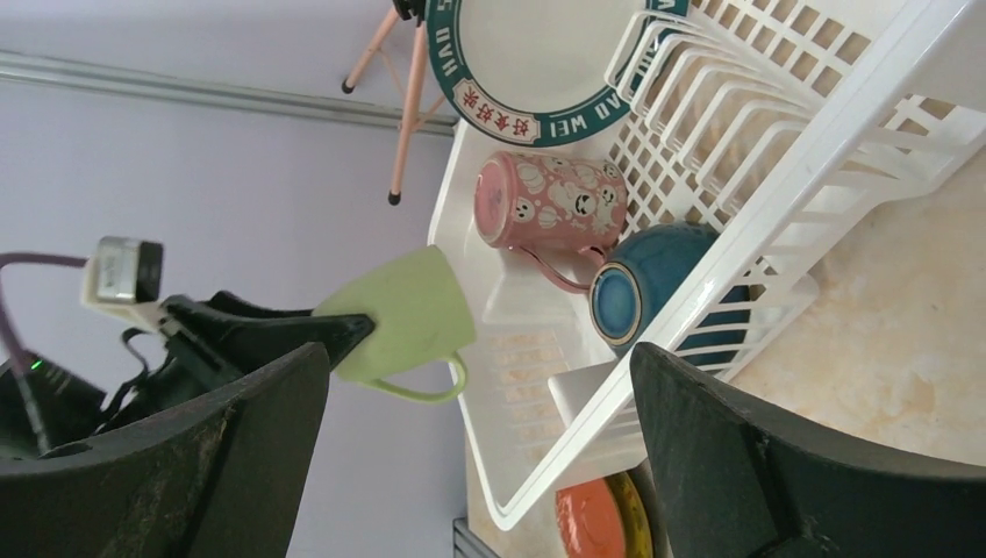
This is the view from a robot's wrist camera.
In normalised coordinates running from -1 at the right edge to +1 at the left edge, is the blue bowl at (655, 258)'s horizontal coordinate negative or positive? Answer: Negative.
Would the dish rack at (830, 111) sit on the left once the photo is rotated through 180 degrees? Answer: Yes.
